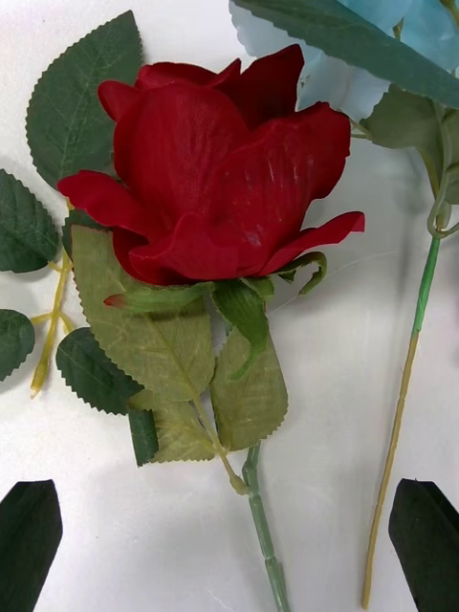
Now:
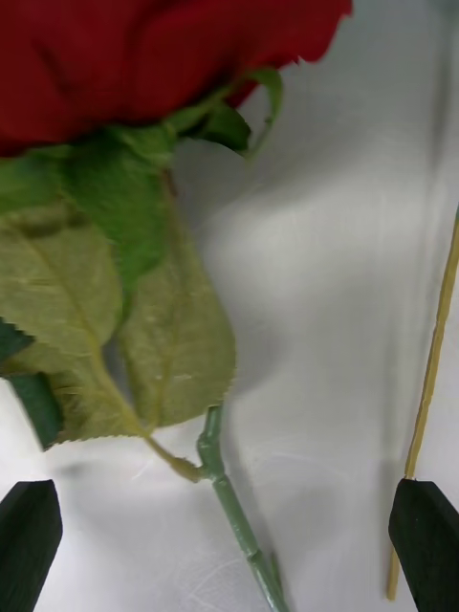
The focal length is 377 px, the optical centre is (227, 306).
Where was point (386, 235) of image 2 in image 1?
[370, 336]
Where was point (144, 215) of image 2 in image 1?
[258, 326]
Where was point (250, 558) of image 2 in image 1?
[268, 562]
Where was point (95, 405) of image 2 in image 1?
[175, 437]
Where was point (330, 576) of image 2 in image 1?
[321, 586]
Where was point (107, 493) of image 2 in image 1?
[166, 507]
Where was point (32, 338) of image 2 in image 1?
[143, 386]
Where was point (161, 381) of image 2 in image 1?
[231, 421]
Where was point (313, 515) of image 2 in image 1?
[311, 534]
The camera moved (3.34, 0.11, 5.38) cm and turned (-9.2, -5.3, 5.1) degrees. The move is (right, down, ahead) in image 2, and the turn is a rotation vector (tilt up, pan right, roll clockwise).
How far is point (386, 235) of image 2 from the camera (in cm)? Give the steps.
Same point in image 1: (370, 336)
Lens distortion: small
Without the rotation = (370, 336) rotated by (9.2, 5.3, -5.1) degrees = (411, 260)
Disparity in x = 411 - 386 = 25 px
Pixels from centre = 411 - 227 = 184 px
Depth = (focal length * move right - pixels from centre * move ahead) / disparity = (377 * 3.34 - 184 * 5.38) / 25 = (1259.18 - 989.92) / 25 = 269.26 / 25 = 10.8 cm
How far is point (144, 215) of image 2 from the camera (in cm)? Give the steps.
Same point in image 1: (258, 326)
Lens distortion: small
Without the rotation = (258, 326) rotated by (9.2, 5.3, -5.1) degrees = (293, 261)
Disparity in x = 293 - 144 = 149 px
Pixels from centre = 293 - 227 = 66 px
Depth = (focal length * move right - pixels from centre * move ahead) / disparity = (377 * 3.34 - 66 * 5.38) / 149 = (1259.18 - 355.08) / 149 = 904.1 / 149 = 6.1 cm
